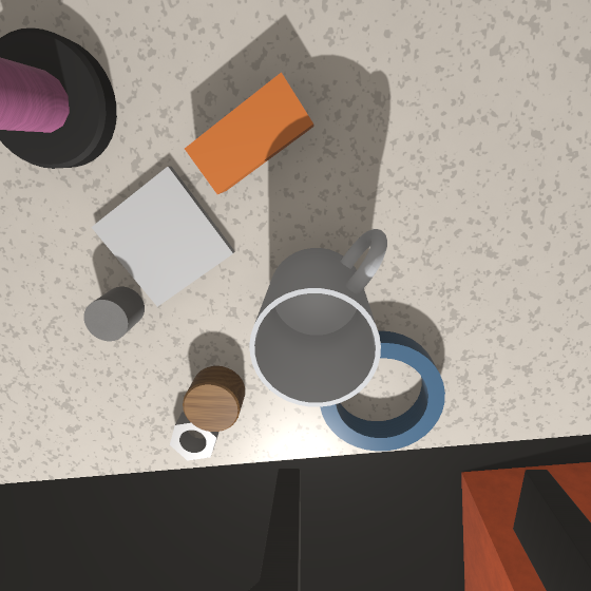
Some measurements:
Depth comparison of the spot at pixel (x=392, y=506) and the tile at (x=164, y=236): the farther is the spot at pixel (x=392, y=506).
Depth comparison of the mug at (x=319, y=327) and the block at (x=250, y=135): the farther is the mug.
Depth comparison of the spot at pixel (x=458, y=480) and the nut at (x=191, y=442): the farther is the spot at pixel (x=458, y=480).
